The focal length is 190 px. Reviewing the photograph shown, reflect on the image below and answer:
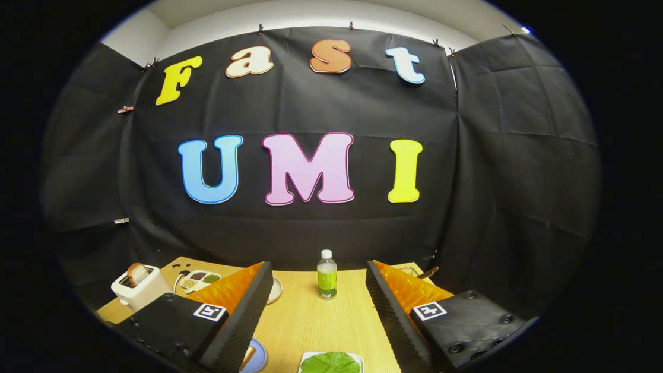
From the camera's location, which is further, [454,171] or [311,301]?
[454,171]

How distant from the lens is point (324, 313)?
47.4cm

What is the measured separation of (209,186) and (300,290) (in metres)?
0.61

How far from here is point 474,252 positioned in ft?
2.35

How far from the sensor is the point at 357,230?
2.657ft

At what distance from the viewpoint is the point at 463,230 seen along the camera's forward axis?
31.18 inches

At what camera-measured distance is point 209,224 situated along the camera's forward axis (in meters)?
0.74

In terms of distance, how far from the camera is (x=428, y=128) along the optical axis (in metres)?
0.81

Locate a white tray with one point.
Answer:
[361,362]

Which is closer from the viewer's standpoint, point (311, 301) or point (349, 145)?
point (311, 301)

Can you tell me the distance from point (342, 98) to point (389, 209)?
590 millimetres

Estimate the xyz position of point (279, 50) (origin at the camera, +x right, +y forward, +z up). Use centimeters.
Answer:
(-24.0, 69.4, 75.3)

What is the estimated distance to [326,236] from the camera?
31.35 inches

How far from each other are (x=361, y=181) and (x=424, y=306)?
2.417ft

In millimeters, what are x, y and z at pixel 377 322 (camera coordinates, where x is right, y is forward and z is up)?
(138, 414, -444)

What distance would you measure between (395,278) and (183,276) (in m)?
0.89

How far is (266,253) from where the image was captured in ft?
2.55
